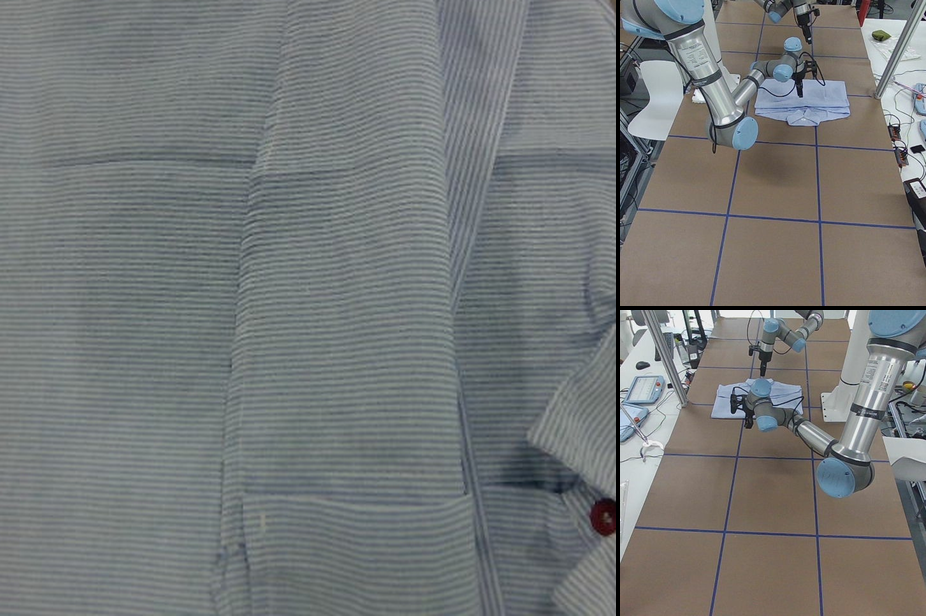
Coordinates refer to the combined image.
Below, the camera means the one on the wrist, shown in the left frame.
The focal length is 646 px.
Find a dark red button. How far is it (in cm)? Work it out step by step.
Position in the image: (606, 513)
Edges: (607, 499), (607, 535)
Span in the image = 535 - 499 = 36 px
Real span ≈ 1.3 cm
Distance = focal length * real span / span in the image = 646 * 1.3 / 36 = 23.3 cm
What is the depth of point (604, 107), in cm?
27.4
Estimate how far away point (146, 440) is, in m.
0.266
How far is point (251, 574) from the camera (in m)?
0.246
